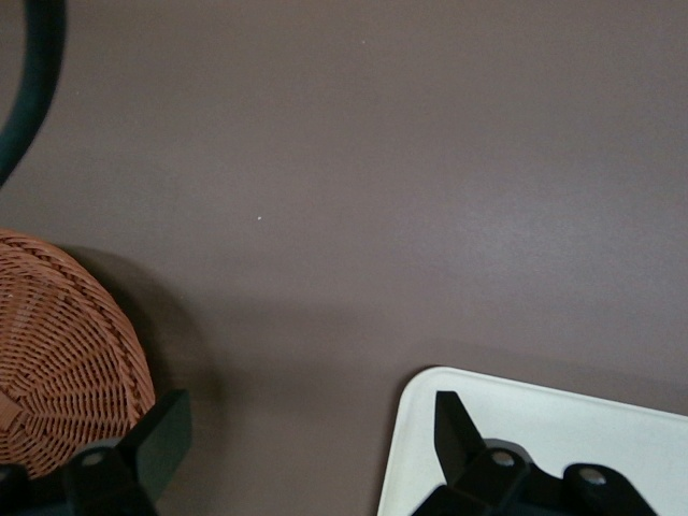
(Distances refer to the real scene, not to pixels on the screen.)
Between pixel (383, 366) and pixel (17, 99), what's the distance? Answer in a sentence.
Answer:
A string stretched from pixel (383, 366) to pixel (17, 99) would measure 0.380m.
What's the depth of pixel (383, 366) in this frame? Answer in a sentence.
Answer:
The scene depth at pixel (383, 366) is 0.328m.
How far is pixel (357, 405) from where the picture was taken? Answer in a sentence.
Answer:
Pixel (357, 405) appears at a camera distance of 0.329m.
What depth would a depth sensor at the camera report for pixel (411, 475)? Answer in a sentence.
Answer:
From where the picture was taken, pixel (411, 475) is about 0.322m away.
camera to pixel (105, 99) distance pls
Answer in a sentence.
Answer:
Pixel (105, 99) appears at a camera distance of 0.348m.
